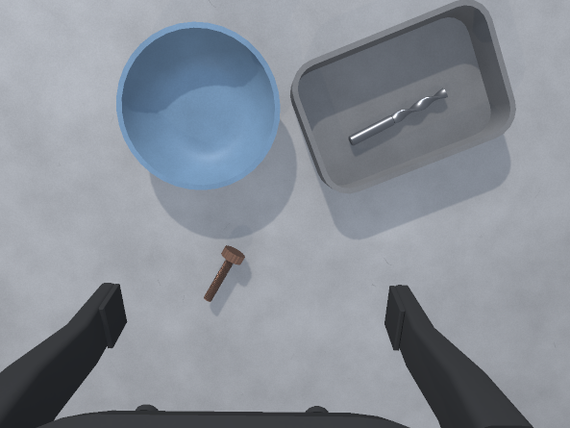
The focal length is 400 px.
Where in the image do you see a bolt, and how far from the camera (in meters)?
[224, 269], 0.254 meters

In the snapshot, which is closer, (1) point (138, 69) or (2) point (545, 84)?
(1) point (138, 69)

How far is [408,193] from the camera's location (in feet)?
0.853

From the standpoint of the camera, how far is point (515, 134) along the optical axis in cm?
25.6

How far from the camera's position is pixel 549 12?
0.245 m

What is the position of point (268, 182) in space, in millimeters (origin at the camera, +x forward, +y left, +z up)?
(255, 10, 20)

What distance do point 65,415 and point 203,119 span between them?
22.5 cm

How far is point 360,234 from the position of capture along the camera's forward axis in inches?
10.36

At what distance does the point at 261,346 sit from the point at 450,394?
18.5cm

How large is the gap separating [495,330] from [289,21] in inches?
9.61

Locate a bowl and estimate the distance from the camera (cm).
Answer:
(198, 106), 24.2 cm

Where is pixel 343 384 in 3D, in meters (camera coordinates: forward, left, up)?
(0.280, -0.041, -0.119)

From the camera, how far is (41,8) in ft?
0.766

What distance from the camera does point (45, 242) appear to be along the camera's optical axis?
10.09 inches

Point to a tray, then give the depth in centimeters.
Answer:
(395,85), 24.5 centimeters

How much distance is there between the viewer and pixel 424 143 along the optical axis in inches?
9.92

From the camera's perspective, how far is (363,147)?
251 mm

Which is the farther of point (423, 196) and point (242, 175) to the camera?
point (423, 196)

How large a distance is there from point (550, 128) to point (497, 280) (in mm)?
103

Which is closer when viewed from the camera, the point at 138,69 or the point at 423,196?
the point at 138,69
